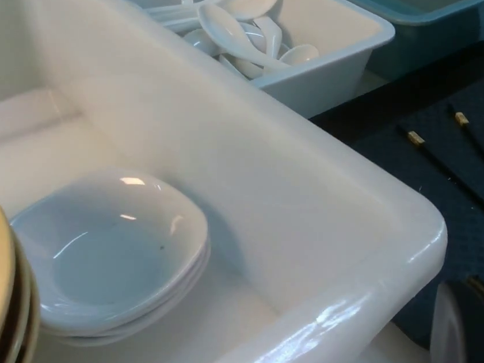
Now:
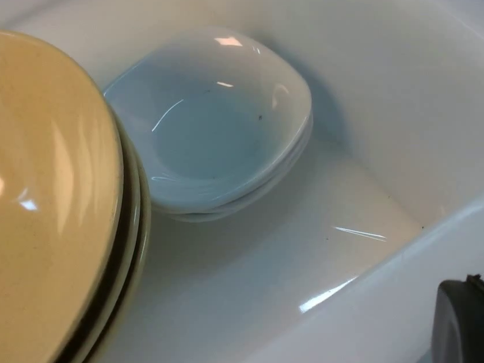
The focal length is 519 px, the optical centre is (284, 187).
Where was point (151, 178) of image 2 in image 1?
[47, 302]
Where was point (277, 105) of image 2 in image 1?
[177, 235]
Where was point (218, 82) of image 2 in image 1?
[121, 215]
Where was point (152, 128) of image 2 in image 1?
[54, 257]
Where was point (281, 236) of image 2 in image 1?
[174, 362]
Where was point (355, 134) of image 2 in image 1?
[248, 262]
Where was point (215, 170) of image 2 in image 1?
[112, 296]
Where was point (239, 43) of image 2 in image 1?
[142, 182]
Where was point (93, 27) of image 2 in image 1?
[9, 168]
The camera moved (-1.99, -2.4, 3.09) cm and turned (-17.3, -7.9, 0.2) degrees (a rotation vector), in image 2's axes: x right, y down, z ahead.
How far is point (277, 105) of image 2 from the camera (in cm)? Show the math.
In image 1: (177, 235)
Lens distortion: small
Without the rotation = (177, 235) rotated by (17.3, 7.9, -0.2) degrees = (249, 77)
Parallax in x = 249 − 277 = -28 px
Pixels from centre = 249 − 284 = -35 px
Depth = (focal length × move right − pixels from centre × move ahead) / parallax = (519 × (-1.99) − (-35) × 3.09) / (-28) = (-1032.81 − (-108.15)) / (-28) = -924.66 / (-28) = 33.0 cm
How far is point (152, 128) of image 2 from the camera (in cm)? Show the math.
In image 1: (54, 257)
Lens distortion: small
Without the rotation = (54, 257) rotated by (17.3, 7.9, -0.2) degrees = (135, 100)
Parallax in y = 100 − 128 = -28 px
Pixels from centre = 100 − 187 = -87 px
Depth = (focal length × move down − pixels from centre × move ahead) / parallax = (519 × (-2.4) − (-87) × 3.09) / (-28) = (-1245.6 − (-268.83)) / (-28) = -976.77 / (-28) = 34.9 cm
